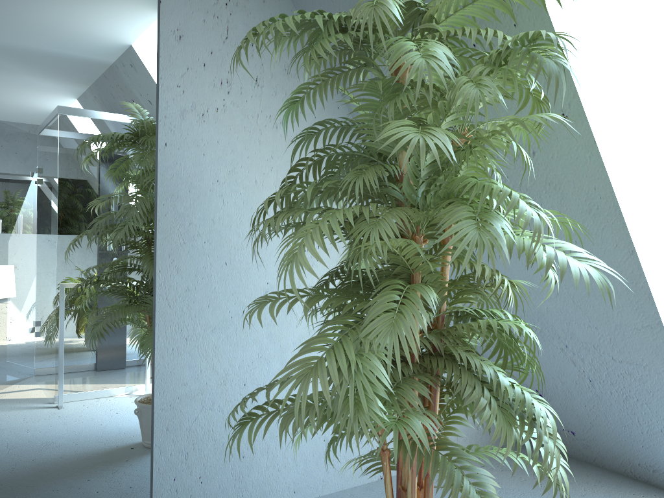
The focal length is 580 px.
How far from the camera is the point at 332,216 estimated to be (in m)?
1.25

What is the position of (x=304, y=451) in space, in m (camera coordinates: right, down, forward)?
(-0.12, 0.92, 2.60)

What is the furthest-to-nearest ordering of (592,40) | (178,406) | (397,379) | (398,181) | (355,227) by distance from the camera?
(178,406) → (592,40) → (398,181) → (397,379) → (355,227)

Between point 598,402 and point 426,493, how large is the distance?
1.59 metres

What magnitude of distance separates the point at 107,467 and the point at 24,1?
168 cm

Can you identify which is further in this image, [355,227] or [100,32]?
[100,32]

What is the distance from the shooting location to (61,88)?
2.03 meters

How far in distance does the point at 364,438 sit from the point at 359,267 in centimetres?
170

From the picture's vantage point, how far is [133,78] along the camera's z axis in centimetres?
217

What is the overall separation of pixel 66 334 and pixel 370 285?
115 cm

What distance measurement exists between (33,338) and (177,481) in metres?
0.80

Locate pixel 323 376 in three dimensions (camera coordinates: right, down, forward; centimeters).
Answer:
(-2, 26, 117)

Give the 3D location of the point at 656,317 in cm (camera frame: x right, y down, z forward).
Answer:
(123, 26, 218)

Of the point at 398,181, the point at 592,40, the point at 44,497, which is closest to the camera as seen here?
the point at 398,181

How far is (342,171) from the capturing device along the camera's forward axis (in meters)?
1.81

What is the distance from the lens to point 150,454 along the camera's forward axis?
2.23 meters

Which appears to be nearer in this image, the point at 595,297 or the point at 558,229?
the point at 558,229

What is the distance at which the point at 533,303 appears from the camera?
2634 mm

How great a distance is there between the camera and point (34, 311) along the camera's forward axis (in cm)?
199

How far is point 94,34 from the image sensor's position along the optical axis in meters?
2.09

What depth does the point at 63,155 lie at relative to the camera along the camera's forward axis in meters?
2.04

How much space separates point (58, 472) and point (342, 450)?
124 centimetres

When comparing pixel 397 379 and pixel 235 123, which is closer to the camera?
pixel 397 379
